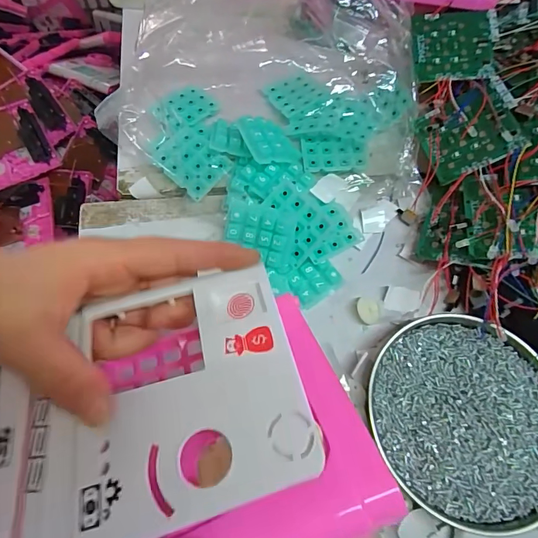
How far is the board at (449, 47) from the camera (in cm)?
37.5
